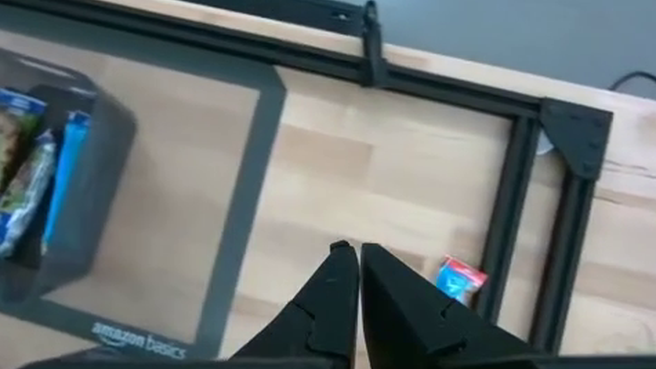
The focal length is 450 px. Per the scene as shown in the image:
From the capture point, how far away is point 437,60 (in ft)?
1.362

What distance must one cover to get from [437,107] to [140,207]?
0.968ft

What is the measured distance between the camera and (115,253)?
0.426 m

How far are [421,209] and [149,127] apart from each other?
0.884 feet

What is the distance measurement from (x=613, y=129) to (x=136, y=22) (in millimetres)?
449

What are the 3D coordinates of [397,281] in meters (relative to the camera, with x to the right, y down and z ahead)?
(0.013, 0.018, 0.084)

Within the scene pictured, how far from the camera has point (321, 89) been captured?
0.426m

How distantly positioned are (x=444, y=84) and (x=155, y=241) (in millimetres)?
304

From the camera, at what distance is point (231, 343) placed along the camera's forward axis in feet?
1.349

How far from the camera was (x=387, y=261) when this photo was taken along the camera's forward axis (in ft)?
0.310

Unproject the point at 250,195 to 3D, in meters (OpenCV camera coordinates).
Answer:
(-0.072, 0.010, 0.422)

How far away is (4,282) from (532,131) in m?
0.513

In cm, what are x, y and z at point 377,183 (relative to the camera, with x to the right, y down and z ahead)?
(4.5, -0.1, 41.5)

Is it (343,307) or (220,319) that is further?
(220,319)

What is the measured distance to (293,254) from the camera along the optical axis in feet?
1.360

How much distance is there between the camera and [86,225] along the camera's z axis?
0.413 meters

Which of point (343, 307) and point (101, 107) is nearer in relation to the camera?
point (343, 307)

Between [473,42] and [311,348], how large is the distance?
108.9cm

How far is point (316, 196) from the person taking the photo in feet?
1.370

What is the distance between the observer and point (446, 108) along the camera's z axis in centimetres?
41.6

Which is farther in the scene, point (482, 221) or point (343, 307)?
point (482, 221)
